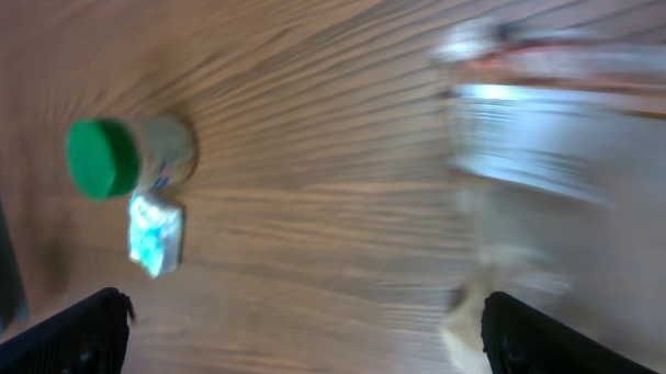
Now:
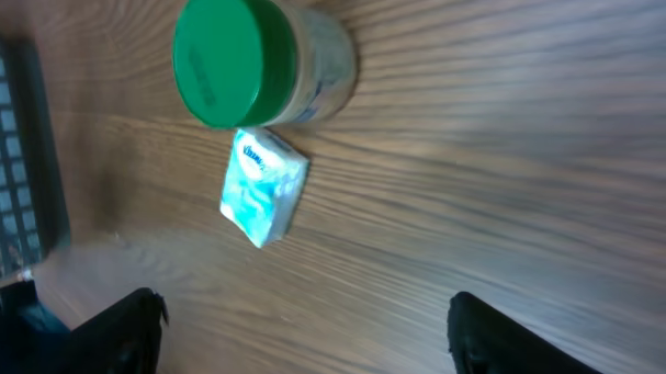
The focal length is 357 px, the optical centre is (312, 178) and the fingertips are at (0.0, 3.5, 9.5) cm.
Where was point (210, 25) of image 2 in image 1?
[83, 142]
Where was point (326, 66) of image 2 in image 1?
[164, 151]
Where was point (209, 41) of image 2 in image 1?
[84, 150]
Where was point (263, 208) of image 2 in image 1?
[153, 247]
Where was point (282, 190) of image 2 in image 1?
[166, 232]
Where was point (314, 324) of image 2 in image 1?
[209, 329]
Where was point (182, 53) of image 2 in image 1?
[73, 158]
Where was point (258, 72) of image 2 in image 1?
[111, 166]
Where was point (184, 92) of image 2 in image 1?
[78, 181]
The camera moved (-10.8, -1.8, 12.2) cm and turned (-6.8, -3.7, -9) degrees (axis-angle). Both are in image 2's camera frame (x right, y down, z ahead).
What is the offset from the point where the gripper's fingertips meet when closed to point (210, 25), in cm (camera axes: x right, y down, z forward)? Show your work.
Same point in image 1: (83, 142)
Lens distortion: small
Corrected for the turn = (83, 142) rotated by (6.8, 3.7, 9) degrees = (121, 67)
Parallax in x = 121 - 210 = -89 px
Pixels from centre = 121 - 312 = -191 px
Depth = (focal length * move right - pixels from centre * move ahead) / parallax = (357 * (-10.8) - (-191) * 12.2) / (-89) = (-3855.6 - (-2330.2)) / (-89) = -1525.4 / (-89) = 17.1 cm
Right of the camera = (x - centre x) * depth / focal length = (210 - 312) * 17.1 / 357 = -4.9 cm
Down from the camera = (y - centre y) * depth / focal length = (25 - 178) * 17.1 / 357 = -7.3 cm
From the fingertips = (right, down, depth) - fingertips = (-4.9, -7.3, 17.1) - (0.0, 3.5, 9.5) = (-4.9, -10.8, 7.6) cm
Would the fingertips close on that exact spot? no
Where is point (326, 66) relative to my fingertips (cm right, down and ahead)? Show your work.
Same point in image 1: (164, 151)
Lens distortion: small
Corrected for the turn = (164, 151) rotated by (6.8, 3.7, 9) degrees = (197, 88)
Parallax in x = 197 - 326 = -129 px
Pixels from centre = 197 - 312 = -115 px
Depth = (focal length * move right - pixels from centre * move ahead) / parallax = (357 * (-10.8) - (-115) * 12.2) / (-129) = (-3855.6 - (-1403)) / (-129) = -2452.6 / (-129) = 19.0 cm
Right of the camera = (x - centre x) * depth / focal length = (326 - 312) * 19.0 / 357 = 0.7 cm
Down from the camera = (y - centre y) * depth / focal length = (66 - 178) * 19.0 / 357 = -6.0 cm
From the fingertips = (right, down, depth) - fingertips = (0.7, -6.0, 19.0) - (0.0, 3.5, 9.5) = (0.7, -9.5, 9.5) cm
Would the fingertips close on that exact spot? no
